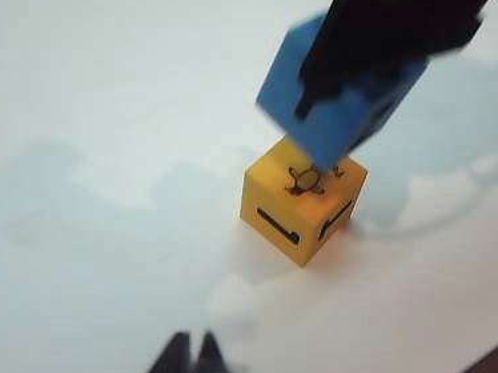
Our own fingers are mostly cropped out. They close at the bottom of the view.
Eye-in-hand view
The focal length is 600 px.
Operator: remaining end effector advance to the orange block near (302, 199), in m? Round it.
Robot: Approx. 0.20 metres.
Operator: Left or right of the claw is the orange block near (302, 199)?
Robot: Right, that's it.
Operator: For the next grasp on the blue block near (338, 103), shift left or shift right?
Robot: Looks like right.
